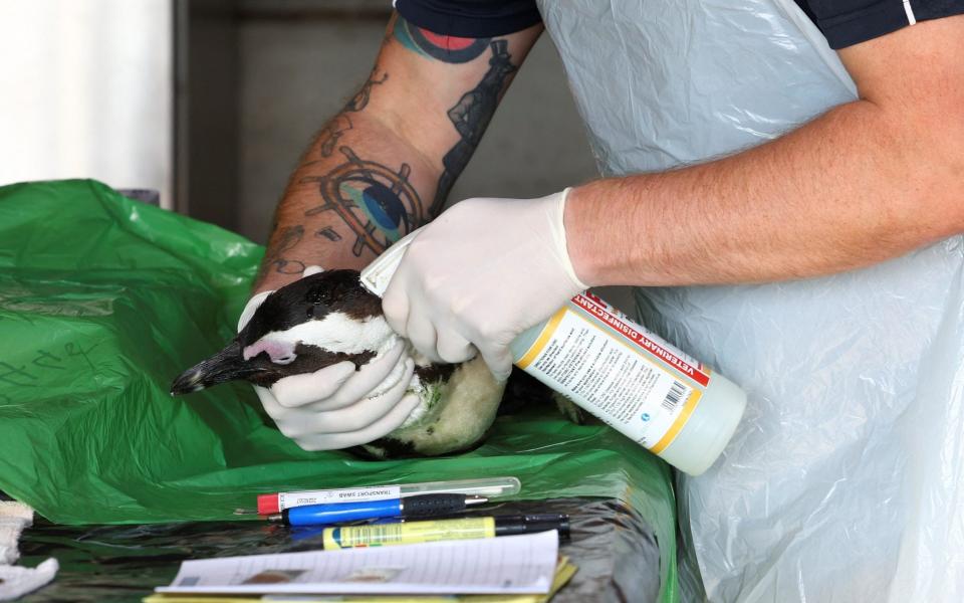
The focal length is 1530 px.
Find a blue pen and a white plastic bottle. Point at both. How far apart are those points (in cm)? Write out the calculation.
Blue pen: at (377, 509), depth ≈ 93.2 cm
White plastic bottle: at (618, 376), depth ≈ 100.3 cm
Gap across the image ≈ 17.1 cm
Depth gap = 100.3 − 93.2 = 7.1 cm
Distance = √(gap across the image² + depth gap²) = √(17.1² + 7.1²) = 18.5 cm
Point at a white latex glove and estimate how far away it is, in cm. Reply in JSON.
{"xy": [482, 277], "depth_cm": 102.9}
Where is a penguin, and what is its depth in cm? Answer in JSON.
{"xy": [354, 339], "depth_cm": 104.2}
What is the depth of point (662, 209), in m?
1.006
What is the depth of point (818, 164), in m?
0.959
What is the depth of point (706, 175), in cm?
100.0
